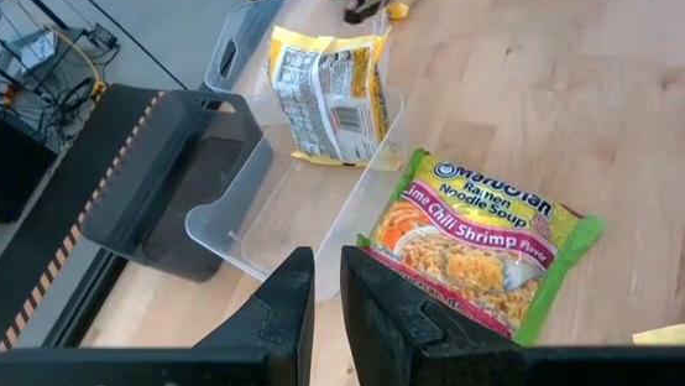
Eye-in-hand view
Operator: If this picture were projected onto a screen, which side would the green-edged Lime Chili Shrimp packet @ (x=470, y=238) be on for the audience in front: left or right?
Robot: right
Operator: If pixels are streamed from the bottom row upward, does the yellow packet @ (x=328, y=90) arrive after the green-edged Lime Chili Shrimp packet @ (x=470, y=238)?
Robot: yes
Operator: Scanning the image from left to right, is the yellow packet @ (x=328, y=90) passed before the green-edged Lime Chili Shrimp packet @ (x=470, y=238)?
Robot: yes
